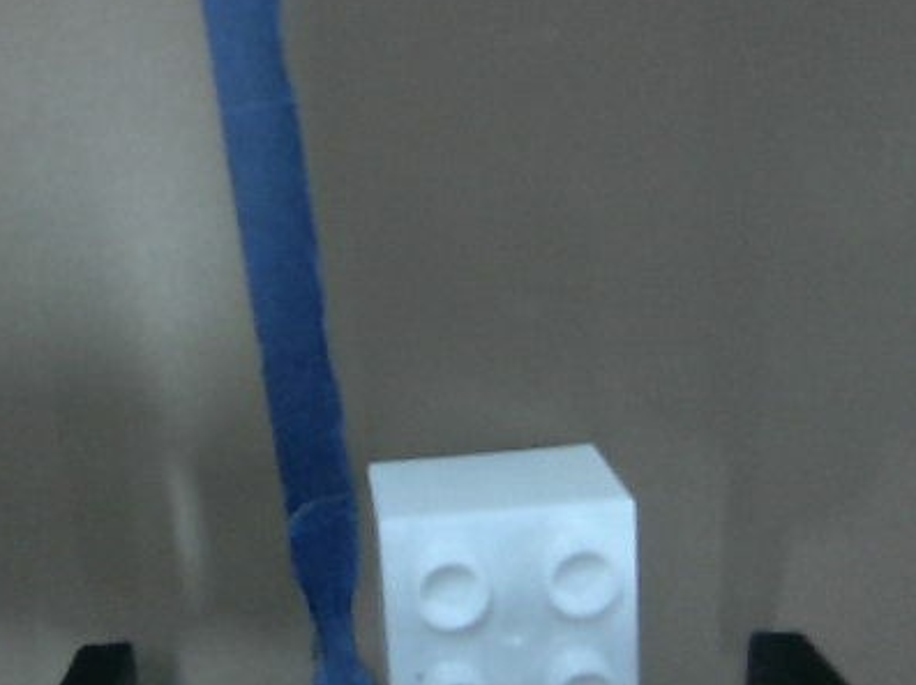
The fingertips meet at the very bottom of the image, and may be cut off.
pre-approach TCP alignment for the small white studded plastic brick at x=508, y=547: Right: 0.008 m, then up: 0.026 m
